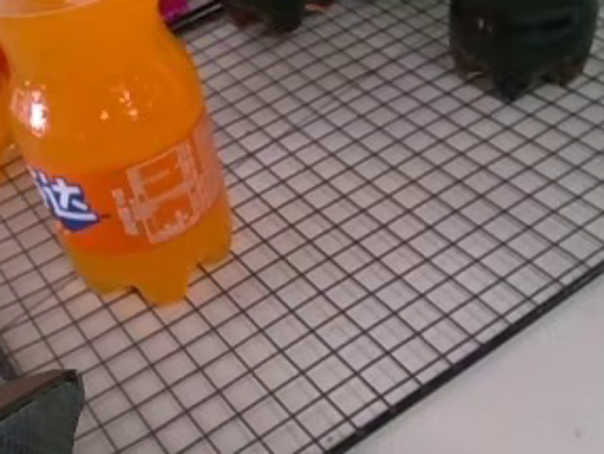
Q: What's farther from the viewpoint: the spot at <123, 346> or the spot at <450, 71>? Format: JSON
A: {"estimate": "spot at <450, 71>"}
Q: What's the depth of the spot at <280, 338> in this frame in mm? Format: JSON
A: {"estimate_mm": 275}
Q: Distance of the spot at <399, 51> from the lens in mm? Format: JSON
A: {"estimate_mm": 388}
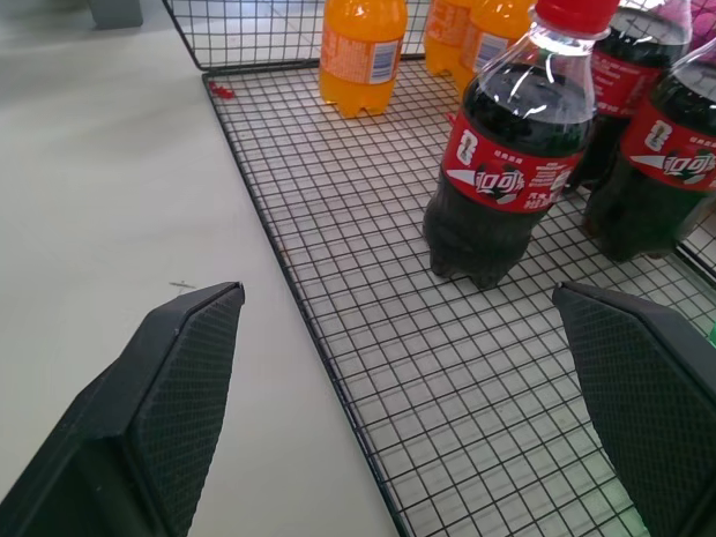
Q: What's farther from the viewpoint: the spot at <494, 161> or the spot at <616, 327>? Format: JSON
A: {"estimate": "spot at <494, 161>"}
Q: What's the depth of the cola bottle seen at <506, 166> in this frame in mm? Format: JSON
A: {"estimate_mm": 217}
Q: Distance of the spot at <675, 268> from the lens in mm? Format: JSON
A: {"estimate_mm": 306}
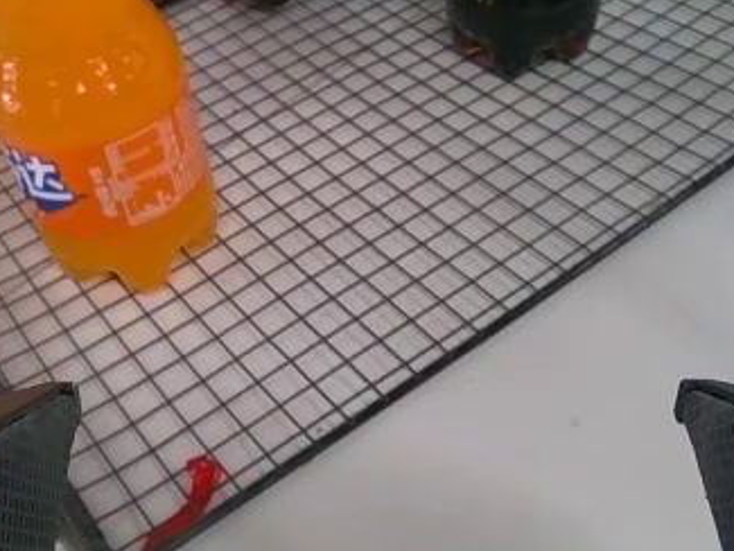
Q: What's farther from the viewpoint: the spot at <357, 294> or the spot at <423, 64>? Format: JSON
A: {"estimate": "spot at <423, 64>"}
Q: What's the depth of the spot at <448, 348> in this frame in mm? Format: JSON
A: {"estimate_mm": 266}
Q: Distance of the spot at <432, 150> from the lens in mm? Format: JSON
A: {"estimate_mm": 330}
